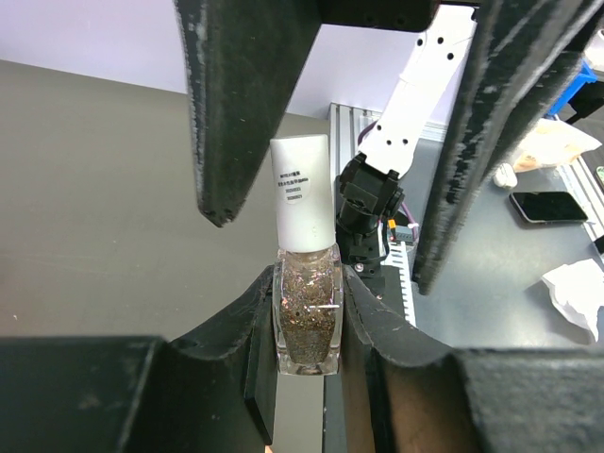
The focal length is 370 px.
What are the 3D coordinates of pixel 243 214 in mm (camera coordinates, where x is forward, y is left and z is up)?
(581, 99, 20)

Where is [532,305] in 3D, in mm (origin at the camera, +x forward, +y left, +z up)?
(574, -355, -123)

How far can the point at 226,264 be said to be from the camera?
1.719 feet

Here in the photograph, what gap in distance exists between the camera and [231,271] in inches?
20.45

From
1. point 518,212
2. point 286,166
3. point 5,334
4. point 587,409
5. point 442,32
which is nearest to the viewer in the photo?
point 587,409

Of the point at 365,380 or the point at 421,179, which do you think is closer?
the point at 365,380

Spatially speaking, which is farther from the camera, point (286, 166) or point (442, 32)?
point (442, 32)

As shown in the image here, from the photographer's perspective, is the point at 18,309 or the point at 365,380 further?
the point at 18,309

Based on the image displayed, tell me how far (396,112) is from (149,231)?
37.5 centimetres

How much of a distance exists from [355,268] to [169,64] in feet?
1.732

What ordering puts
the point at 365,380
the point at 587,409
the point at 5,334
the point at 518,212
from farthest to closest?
1. the point at 518,212
2. the point at 5,334
3. the point at 365,380
4. the point at 587,409

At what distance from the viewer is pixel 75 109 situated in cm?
64.8

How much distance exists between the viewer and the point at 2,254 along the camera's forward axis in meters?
0.471

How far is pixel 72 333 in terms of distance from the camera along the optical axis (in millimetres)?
431

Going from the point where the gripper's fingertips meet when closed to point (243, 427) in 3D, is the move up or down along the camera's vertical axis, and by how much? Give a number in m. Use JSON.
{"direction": "down", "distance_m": 0.018}

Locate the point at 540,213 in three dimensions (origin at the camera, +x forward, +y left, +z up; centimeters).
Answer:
(69.0, -44.1, 2.5)

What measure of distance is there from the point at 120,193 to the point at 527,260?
2.216 ft

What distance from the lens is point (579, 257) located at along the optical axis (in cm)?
65.5

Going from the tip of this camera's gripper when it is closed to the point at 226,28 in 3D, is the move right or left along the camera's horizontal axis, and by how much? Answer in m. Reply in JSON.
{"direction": "left", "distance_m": 0.019}

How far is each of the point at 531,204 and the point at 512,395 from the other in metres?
0.790

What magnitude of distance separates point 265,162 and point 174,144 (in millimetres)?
162

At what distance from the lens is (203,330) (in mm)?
85

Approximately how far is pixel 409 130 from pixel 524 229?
384mm

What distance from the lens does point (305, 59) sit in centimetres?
12.3

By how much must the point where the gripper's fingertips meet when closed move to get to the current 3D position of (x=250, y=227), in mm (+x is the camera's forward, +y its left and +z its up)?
(419, 88, 18)

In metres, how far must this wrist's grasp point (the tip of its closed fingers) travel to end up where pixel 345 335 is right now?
0.048

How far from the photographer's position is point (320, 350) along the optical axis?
0.354 feet
